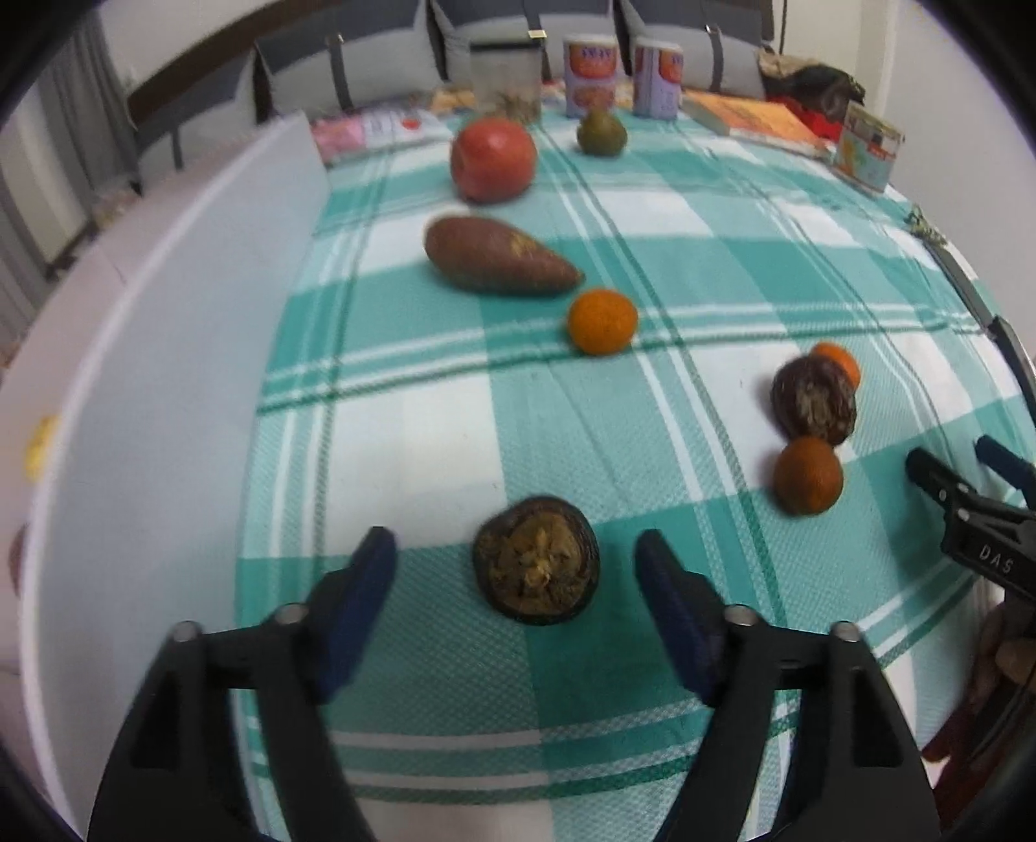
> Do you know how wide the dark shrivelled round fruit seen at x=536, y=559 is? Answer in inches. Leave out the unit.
1.5
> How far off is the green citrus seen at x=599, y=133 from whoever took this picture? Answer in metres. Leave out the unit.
0.287
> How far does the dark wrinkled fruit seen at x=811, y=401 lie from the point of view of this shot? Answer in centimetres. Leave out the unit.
13.7
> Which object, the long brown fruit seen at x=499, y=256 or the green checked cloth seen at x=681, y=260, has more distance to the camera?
green checked cloth
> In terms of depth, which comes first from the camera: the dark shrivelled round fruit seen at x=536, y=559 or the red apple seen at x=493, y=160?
dark shrivelled round fruit
